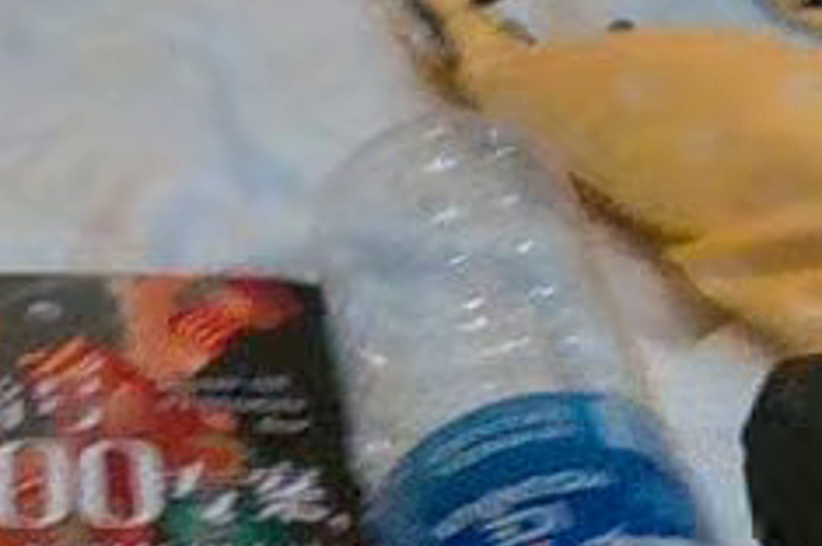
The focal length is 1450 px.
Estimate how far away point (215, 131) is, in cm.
44.8
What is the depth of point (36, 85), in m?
0.469
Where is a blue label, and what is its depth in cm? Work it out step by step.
Position in the image: (536, 477)
Opposite edges: (380, 534), (661, 450)
Apparent size = √((661 - 380)² + (534 - 450)²) = 293 px
Actual size ≈ 5.4 cm
Distance = focal length × actual size / apparent size = 1450 × 5.4 / 293 = 26.7 cm
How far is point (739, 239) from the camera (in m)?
0.367
